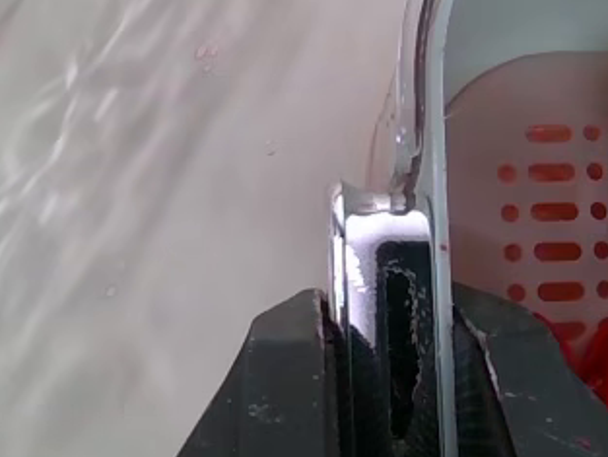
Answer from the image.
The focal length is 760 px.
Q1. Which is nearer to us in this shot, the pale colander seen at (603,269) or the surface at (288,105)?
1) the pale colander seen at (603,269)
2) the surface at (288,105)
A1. 1

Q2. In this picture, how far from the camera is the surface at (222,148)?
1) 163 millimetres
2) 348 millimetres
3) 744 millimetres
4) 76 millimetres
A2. 1

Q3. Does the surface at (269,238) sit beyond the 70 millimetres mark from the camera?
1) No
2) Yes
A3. 2

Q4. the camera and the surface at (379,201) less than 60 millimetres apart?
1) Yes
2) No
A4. 2

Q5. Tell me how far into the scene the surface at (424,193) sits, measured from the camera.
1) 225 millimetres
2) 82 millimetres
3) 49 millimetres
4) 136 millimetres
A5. 2

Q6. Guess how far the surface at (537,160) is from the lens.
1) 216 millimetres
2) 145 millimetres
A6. 2

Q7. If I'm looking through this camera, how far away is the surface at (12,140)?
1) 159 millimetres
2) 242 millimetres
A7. 1

